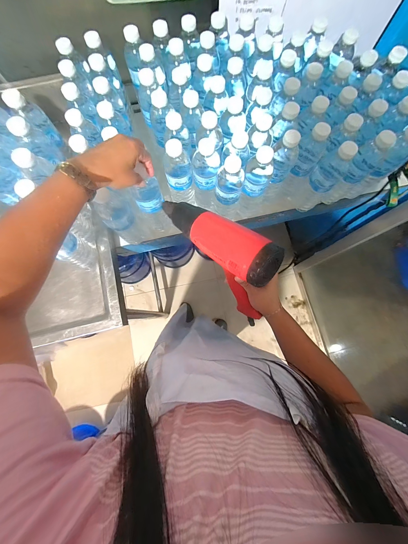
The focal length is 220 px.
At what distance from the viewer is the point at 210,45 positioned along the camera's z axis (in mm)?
473

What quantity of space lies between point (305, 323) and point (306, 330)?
47mm

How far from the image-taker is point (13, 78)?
0.531 meters

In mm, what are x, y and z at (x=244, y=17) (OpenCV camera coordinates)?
(91, -576, 491)

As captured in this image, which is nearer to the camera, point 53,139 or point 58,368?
point 53,139

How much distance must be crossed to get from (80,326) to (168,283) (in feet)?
2.964

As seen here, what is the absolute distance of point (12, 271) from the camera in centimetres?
23.3

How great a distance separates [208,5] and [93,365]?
1.755 m

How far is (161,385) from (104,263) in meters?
0.393

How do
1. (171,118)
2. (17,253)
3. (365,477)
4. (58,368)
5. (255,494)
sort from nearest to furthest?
(255,494)
(365,477)
(17,253)
(171,118)
(58,368)

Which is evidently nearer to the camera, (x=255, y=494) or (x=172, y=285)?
(x=255, y=494)

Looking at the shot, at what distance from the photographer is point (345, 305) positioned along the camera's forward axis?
138.0 cm

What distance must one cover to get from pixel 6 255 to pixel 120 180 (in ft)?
0.572

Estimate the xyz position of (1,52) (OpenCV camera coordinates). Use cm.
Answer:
(-45.4, -49.2, 48.8)

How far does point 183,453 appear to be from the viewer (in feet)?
0.574

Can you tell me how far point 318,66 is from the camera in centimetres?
44.1

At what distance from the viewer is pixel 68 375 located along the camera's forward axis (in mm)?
1386

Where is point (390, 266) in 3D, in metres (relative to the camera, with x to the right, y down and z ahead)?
(1.286, -0.036, 1.498)

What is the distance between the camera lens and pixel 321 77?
0.495 meters

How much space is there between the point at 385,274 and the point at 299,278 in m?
0.627

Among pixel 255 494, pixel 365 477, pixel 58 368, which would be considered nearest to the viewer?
pixel 255 494

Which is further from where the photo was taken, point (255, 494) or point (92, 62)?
point (92, 62)

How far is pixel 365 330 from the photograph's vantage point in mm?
1333
